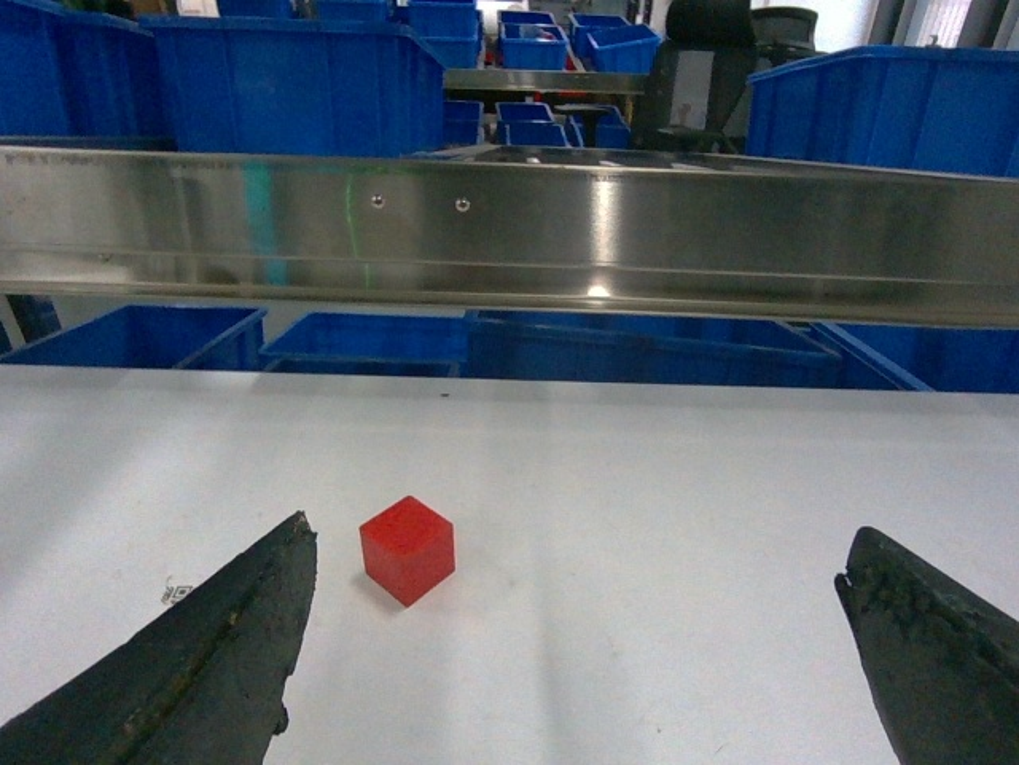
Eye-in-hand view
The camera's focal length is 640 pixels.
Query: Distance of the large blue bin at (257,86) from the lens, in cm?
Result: 84.4 centimetres
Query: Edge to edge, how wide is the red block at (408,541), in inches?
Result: 1.9 inches
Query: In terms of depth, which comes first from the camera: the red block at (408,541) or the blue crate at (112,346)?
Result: the red block
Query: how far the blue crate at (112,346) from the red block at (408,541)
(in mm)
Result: 1345 millimetres
